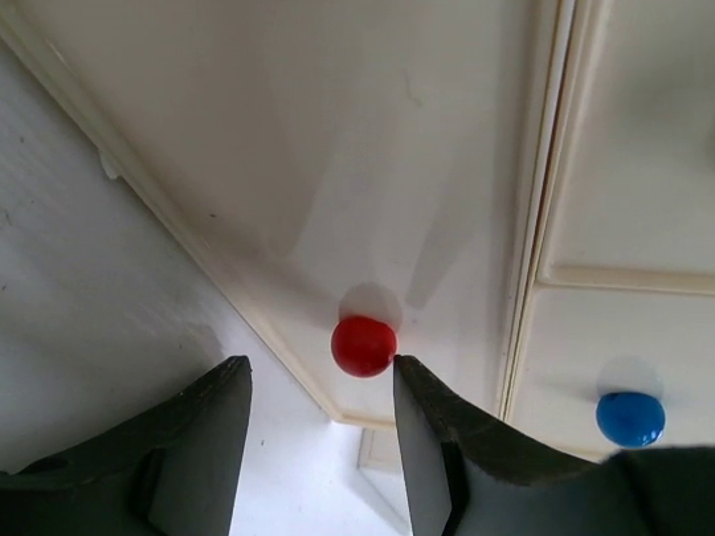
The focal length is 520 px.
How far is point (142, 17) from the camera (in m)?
0.071
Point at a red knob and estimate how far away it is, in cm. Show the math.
Location: (364, 343)
Edges: (353, 375), (372, 318)
Apparent span = sqrt((372 - 353)^2 + (375 - 318)^2) = 60 px
Real span ≈ 1.7 cm
Depth = focal length * real span / apparent span = 520 * 1.7 / 60 = 14.7 cm
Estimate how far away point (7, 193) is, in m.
0.081
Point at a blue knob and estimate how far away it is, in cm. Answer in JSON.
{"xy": [632, 418], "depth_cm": 15.4}
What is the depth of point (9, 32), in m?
0.077
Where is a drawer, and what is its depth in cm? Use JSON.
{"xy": [682, 350], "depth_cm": 11.9}
